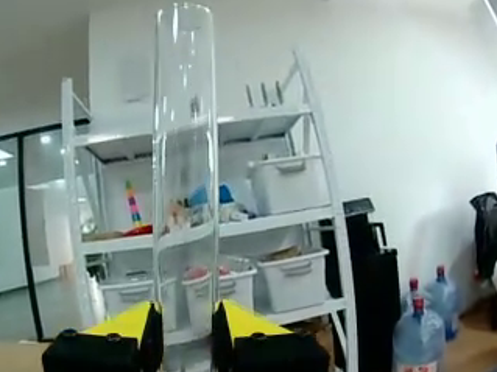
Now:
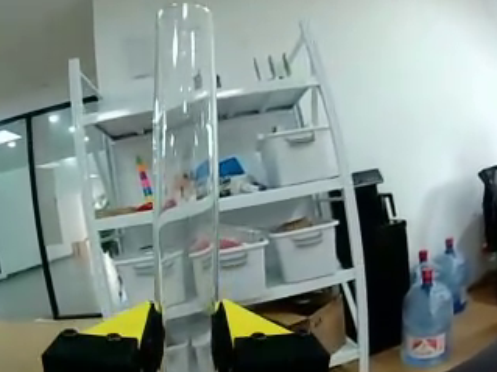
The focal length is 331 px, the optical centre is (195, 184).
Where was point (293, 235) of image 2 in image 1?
[282, 264]
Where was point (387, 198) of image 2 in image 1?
[377, 227]
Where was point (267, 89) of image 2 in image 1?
[259, 116]
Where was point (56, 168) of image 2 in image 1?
[46, 190]
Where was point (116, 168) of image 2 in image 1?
[104, 193]
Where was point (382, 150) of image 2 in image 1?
[373, 179]
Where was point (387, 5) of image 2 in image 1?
[381, 33]
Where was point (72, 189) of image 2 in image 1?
[60, 211]
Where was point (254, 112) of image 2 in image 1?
[245, 140]
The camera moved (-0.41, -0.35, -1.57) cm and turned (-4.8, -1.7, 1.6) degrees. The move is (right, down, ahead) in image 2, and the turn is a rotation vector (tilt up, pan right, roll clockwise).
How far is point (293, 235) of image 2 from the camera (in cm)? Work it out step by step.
Match in image 1: (282, 264)
Lens distortion: small
Corrected for the turn = (282, 264) rotated by (4.8, 1.7, -1.6) degrees = (293, 233)
Disparity in y = 233 − 235 = -2 px, too small to triangulate
Depth by eye ≈ 130.5 cm
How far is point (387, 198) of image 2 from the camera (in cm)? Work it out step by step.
Match in image 1: (377, 227)
Lens distortion: too large to triangulate
Depth by eye ≈ 164.2 cm
